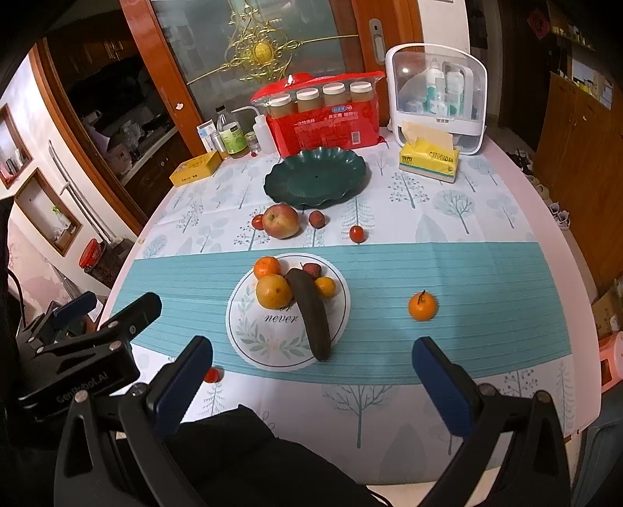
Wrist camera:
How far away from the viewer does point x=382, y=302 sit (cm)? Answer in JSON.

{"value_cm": 33.9}

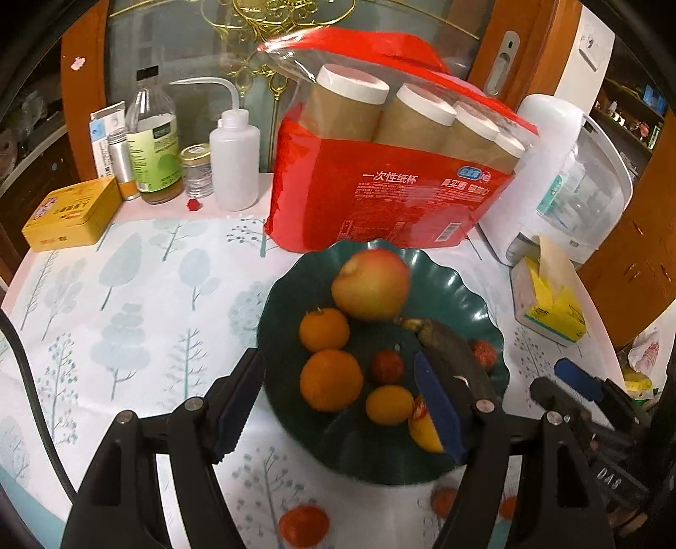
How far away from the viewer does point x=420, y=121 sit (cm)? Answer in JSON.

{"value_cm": 17.2}

